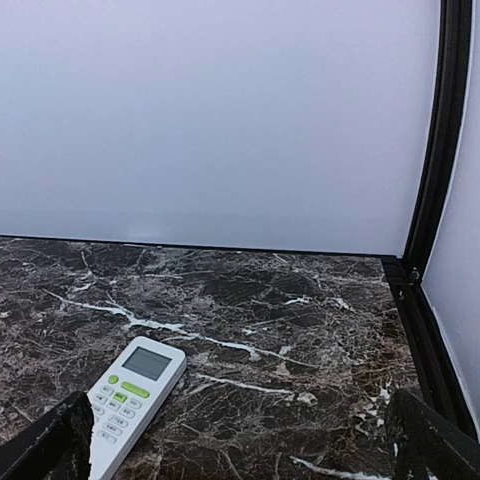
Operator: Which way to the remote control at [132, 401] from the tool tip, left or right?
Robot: Left!
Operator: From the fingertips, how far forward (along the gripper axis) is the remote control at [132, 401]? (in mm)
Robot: Looks like 100 millimetres.
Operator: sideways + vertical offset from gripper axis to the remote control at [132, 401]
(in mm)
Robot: It's 83 millimetres to the left and 130 millimetres down.
